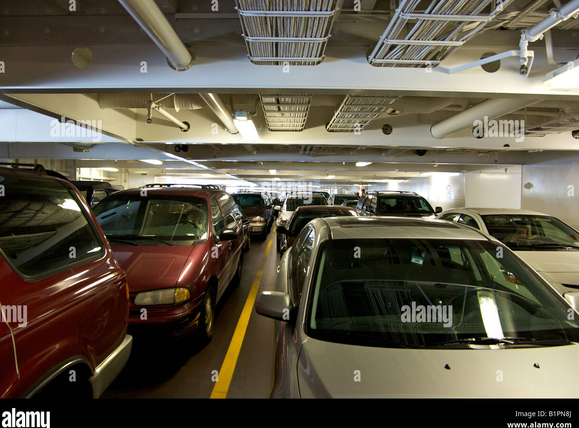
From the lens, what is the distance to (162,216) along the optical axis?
4569 mm

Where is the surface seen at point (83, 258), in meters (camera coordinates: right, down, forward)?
(-1.49, 0.32, 2.23)

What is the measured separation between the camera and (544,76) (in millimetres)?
4581

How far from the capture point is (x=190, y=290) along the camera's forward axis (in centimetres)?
343

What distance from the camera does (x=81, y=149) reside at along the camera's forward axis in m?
13.1

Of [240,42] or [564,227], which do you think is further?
[564,227]

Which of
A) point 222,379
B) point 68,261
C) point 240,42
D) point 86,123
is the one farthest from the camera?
point 86,123

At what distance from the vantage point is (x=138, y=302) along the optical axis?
10.5ft

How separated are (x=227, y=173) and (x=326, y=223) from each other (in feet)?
62.0

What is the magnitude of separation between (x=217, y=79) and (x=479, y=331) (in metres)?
4.23

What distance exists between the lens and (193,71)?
14.4 feet

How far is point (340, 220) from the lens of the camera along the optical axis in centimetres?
299

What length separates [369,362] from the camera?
1.63 metres

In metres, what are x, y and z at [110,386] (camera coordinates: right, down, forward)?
(-1.74, 1.68, 3.00)

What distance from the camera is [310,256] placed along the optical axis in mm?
2563

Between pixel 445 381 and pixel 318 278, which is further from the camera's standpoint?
pixel 318 278

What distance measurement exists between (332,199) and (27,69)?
1689 centimetres

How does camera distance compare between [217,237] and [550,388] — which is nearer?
[550,388]

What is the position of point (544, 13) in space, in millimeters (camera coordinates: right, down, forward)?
(3026, -2382, 3706)

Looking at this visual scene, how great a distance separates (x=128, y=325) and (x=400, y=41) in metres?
4.33

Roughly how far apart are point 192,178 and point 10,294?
29.1 meters

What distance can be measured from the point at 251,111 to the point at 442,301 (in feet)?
22.0

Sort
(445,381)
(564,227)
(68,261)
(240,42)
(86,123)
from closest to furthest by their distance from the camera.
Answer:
(445,381) → (68,261) → (240,42) → (564,227) → (86,123)
